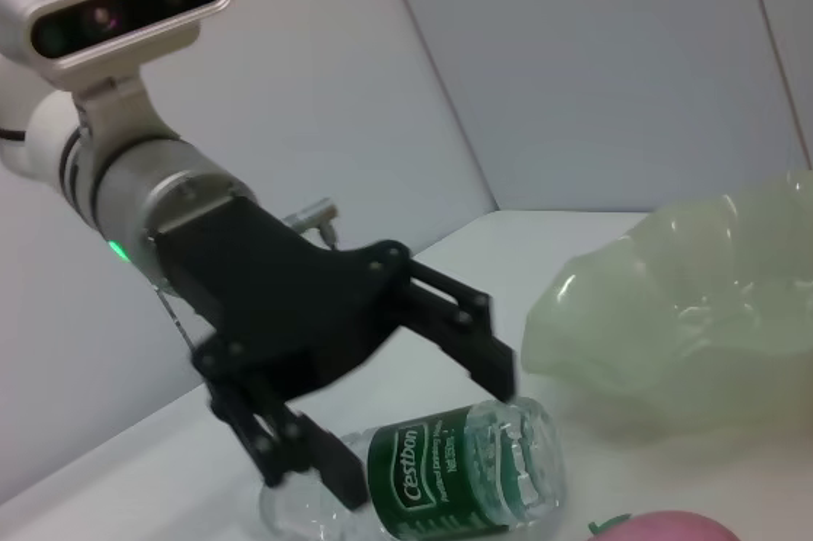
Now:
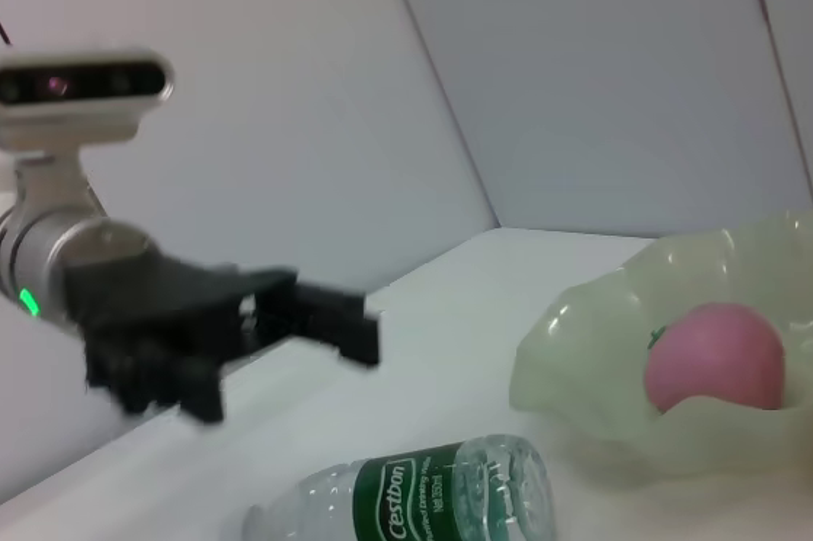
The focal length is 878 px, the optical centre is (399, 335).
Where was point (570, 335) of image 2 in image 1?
[578, 301]
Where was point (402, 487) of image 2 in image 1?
[415, 450]
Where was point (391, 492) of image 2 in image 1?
[405, 455]
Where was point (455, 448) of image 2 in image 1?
[466, 411]
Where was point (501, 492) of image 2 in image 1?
[513, 449]
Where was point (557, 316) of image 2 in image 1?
[565, 284]
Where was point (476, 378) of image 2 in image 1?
hidden
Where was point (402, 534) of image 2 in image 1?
[416, 495]
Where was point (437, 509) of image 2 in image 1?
[450, 469]
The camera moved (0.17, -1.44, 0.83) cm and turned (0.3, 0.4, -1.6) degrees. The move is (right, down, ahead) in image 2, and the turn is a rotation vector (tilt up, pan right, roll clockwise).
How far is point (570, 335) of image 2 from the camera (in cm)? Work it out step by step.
Match in image 1: (578, 301)
Lens distortion: small
Corrected for the turn = (578, 301) rotated by (-0.3, -0.4, 1.6) degrees = (572, 311)
Disparity in y = 311 - 335 = -24 px
Pixels from centre = 311 - 335 = -24 px
Depth = (focal length * move down - pixels from centre * move ahead) / disparity = (878 * (-1.44) - (-24) * 0.83) / (-24) = (-1264.32 - (-19.92)) / (-24) = -1244.4 / (-24) = 51.9 cm
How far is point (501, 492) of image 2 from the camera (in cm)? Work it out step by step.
Match in image 1: (513, 449)
Lens distortion: small
Corrected for the turn = (513, 449) rotated by (-0.3, -0.4, 1.6) degrees = (504, 457)
Disparity in y = 457 - 492 = -35 px
Pixels from centre = 457 - 335 = 122 px
Depth = (focal length * move down - pixels from centre * move ahead) / disparity = (878 * (-1.44) - 122 * 0.83) / (-35) = (-1264.32 - 101.26) / (-35) = -1365.58 / (-35) = 39.0 cm
